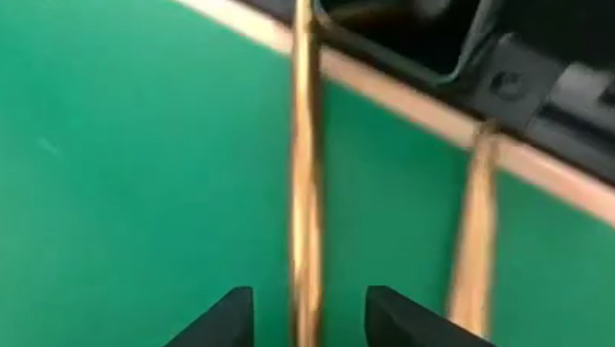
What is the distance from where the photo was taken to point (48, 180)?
13.8 centimetres

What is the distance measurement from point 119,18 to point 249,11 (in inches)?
1.70

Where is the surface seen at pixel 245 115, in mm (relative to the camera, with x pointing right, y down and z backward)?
(-18, -16, -144)

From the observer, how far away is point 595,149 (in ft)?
0.431

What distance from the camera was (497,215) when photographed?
127mm

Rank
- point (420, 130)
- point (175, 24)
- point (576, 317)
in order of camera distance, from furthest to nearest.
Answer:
point (175, 24), point (420, 130), point (576, 317)

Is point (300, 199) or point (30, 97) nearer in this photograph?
point (300, 199)

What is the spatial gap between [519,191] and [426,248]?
2.8 centimetres

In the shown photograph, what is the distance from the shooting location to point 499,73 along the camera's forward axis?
0.433ft

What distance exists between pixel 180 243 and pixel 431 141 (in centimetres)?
7.0

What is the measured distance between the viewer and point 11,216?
133mm

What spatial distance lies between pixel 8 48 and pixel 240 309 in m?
0.130

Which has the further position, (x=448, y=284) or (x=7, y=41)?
(x=7, y=41)

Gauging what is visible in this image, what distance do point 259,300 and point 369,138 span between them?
2.02 inches

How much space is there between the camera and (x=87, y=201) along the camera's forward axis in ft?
0.442

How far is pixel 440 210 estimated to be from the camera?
12.7 cm

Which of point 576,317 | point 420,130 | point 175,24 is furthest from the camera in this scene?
point 175,24

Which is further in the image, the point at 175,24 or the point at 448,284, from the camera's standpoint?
the point at 175,24

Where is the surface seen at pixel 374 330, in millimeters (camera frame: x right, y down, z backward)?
(13, 30, -98)

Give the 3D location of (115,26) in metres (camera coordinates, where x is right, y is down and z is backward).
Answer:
(-0.062, -0.047, -0.164)

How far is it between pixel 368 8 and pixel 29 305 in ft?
0.362

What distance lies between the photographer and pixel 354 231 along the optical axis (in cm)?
12.6

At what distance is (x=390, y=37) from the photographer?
12.9 centimetres
